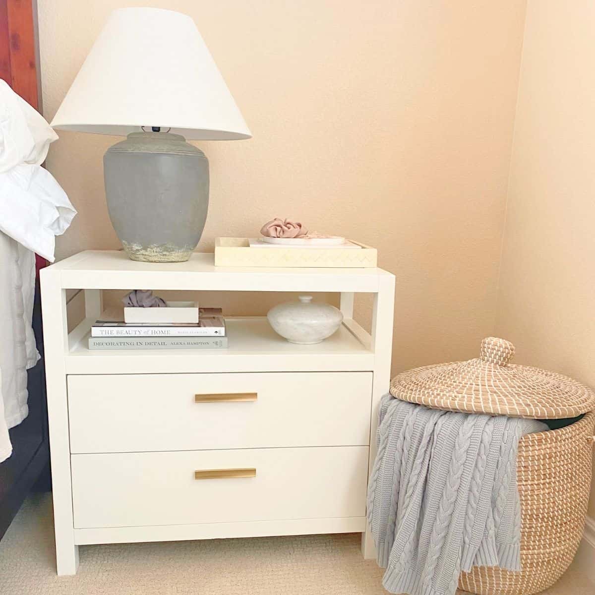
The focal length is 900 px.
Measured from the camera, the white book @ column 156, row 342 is 6 ft away.
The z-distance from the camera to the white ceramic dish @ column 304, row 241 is 6 ft.
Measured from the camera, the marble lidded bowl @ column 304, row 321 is 6 ft away.
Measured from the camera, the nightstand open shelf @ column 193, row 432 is 6 ft away.
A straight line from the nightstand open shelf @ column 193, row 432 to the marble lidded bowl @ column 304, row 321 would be 1 ft long.
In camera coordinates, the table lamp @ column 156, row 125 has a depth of 6 ft.
